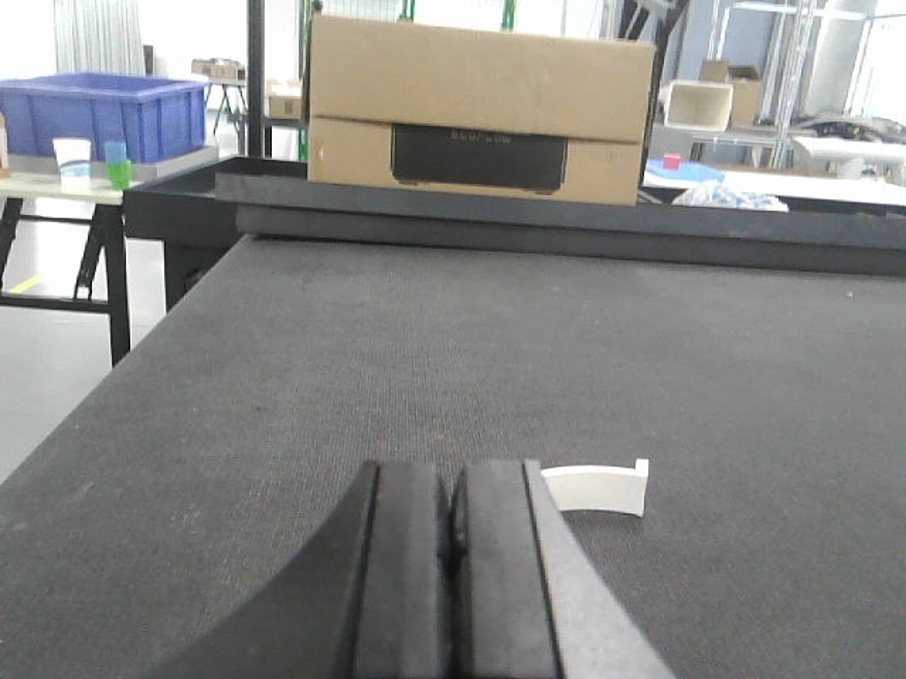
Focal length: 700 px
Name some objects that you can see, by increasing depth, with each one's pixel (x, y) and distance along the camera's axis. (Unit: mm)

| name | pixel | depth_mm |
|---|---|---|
| white plastic object | [620, 490] | 406 |
| brown cardboard box | [394, 103] | 922 |
| white cup | [72, 154] | 1345 |
| blue plastic crate | [157, 119] | 1488 |

